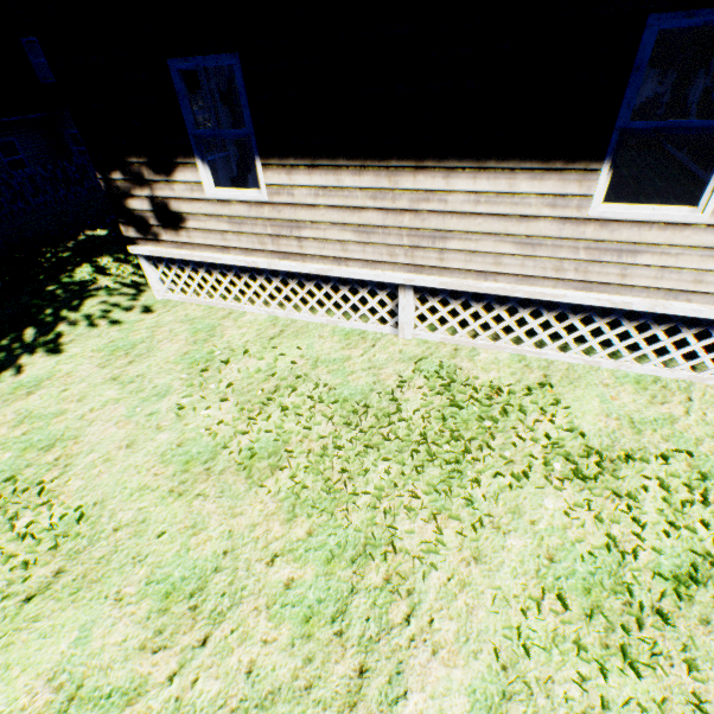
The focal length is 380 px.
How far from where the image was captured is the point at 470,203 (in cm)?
442

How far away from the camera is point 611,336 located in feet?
15.8

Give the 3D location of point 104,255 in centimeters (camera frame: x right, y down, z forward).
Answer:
(-621, -250, 943)

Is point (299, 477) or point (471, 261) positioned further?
point (471, 261)

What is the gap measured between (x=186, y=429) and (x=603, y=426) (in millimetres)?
4900

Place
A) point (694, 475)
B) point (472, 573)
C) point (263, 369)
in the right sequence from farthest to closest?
point (263, 369), point (694, 475), point (472, 573)

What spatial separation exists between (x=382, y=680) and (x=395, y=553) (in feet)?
2.88

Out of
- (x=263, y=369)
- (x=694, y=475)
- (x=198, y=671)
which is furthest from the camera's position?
(x=263, y=369)

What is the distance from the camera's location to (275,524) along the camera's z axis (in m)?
3.60

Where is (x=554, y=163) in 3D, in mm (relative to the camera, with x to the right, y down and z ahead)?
(2023, -1985, 3905)

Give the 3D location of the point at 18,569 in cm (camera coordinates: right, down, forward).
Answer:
(-306, 192, 342)

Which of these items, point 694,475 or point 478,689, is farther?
point 694,475

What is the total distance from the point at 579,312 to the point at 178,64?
5.81m

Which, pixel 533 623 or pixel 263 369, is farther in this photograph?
pixel 263 369

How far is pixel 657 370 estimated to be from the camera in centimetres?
484

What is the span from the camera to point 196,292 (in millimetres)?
7613

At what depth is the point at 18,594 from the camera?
3.25 metres

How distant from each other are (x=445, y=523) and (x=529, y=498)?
2.88 ft

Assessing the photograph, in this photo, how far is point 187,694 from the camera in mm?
2639

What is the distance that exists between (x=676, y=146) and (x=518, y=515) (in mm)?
11621

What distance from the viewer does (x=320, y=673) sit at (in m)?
2.68

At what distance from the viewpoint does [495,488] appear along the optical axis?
3758mm

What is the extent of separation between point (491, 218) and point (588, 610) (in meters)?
3.89
